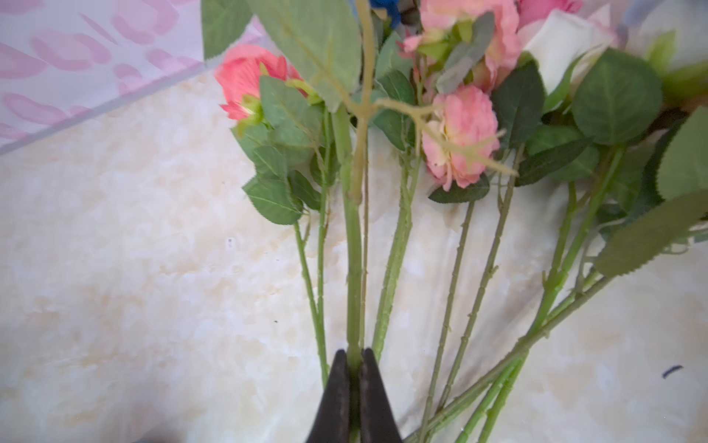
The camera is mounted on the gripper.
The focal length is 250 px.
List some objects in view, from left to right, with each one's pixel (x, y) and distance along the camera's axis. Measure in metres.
- pink artificial flower: [239, 74]; 0.234 m
- pink artificial flower: [410, 43]; 0.184 m
- pink artificial flower: [466, 117]; 0.163 m
- white artificial rose: [556, 41]; 0.162 m

